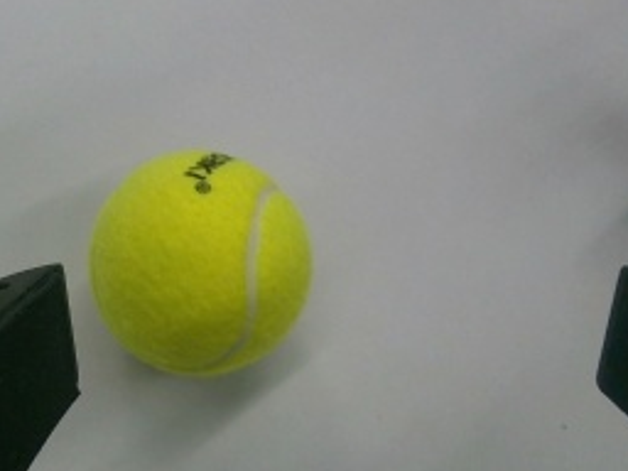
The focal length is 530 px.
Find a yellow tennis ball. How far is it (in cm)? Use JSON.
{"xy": [202, 263], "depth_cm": 13.1}
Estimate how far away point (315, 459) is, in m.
0.180
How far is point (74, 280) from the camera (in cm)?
18.4
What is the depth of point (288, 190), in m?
0.227
